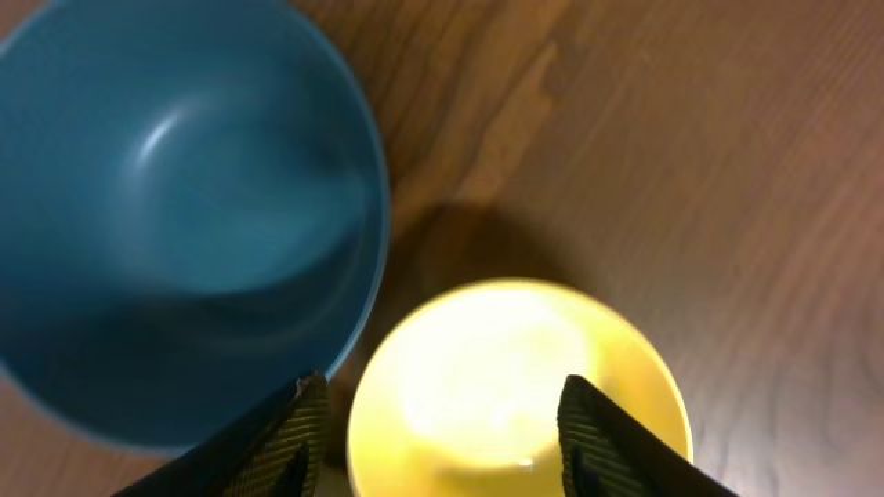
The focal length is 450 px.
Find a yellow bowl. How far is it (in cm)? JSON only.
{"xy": [452, 436], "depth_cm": 20.1}
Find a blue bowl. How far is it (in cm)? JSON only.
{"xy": [195, 195], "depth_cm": 21.7}
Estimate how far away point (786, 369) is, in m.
0.185
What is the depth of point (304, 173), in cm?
21.0
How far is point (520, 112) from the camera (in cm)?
19.6
